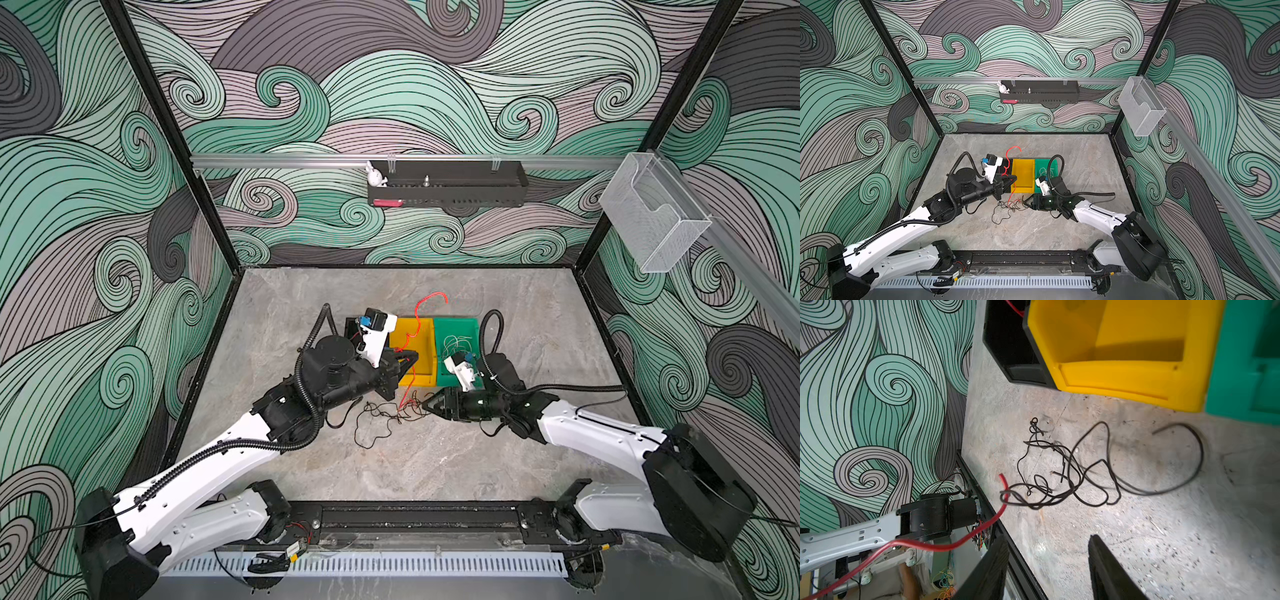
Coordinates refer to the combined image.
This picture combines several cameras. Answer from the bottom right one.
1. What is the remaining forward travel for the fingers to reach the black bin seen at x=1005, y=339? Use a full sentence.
Along the gripper's pointing direction, the black bin seen at x=1005, y=339 lies ahead of the fingertips by 213 mm.
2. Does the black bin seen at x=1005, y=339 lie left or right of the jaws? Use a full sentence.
From the hand's current position, the black bin seen at x=1005, y=339 is to the left.
